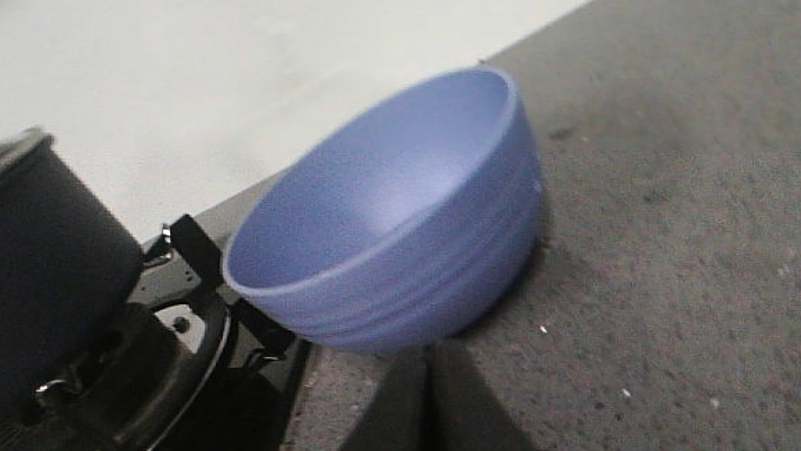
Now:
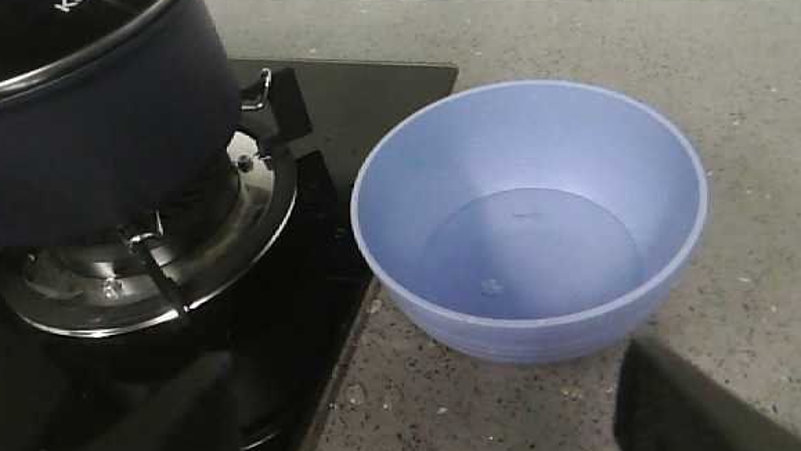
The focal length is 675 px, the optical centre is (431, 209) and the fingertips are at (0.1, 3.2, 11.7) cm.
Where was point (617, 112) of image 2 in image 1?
[444, 89]
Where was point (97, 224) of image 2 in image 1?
[2, 393]
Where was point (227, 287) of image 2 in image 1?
[172, 426]
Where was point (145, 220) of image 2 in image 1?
[55, 375]
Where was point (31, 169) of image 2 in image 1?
out of view
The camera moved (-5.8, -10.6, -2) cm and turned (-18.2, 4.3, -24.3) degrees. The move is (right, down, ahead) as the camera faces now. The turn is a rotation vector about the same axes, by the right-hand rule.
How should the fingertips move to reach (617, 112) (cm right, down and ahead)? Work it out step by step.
Match in image 1: (444, 89)
Lens distortion: small
Corrected for the turn = (444, 89) rotated by (18.2, -4.3, 24.3) degrees = (495, -139)
Parallax in y = -139 - 112 = -251 px
Pixels from centre = -139 - 209 = -348 px
Depth = (focal length · move down - pixels from centre · move ahead) / parallax = (675 · (-10.6) - (-348) · (-2)) / (-251) = (-7155 - 696) / (-251) = -7851 / (-251) = 31.3 cm
Right of the camera = (x - centre x) · depth / focal length = (617 - 431) · 31.3 / 675 = 8.6 cm
Down from the camera = (y - centre y) · depth / focal length = (112 - 209) · 31.3 / 675 = -4.5 cm
Offset = (right, down, depth) - fingertips = (8.6, -4.5, 31.3) - (0.1, 3.2, 11.7) = (8.5, -7.7, 19.6) cm
If I closed now, would that point be between the fingertips? no
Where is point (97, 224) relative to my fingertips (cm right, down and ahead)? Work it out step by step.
Match in image 1: (2, 393)
Lens distortion: small
Corrected for the turn = (2, 393) rotated by (18.2, -4.3, 24.3) degrees = (-70, -30)
Parallax in y = -30 - 224 = -254 px
Pixels from centre = -30 - 209 = -239 px
Depth = (focal length · move down - pixels from centre · move ahead) / parallax = (675 · (-10.6) - (-239) · (-2)) / (-254) = (-7155 - 478) / (-254) = -7633 / (-254) = 30.1 cm
Right of the camera ≈ -14.7 cm
Down from the camera ≈ 0.7 cm
Offset = (right, down, depth) - fingertips = (-14.7, 0.7, 30.1) - (0.1, 3.2, 11.7) = (-14.8, -2.5, 18.4) cm
If I closed now, would that point be between the fingertips? no
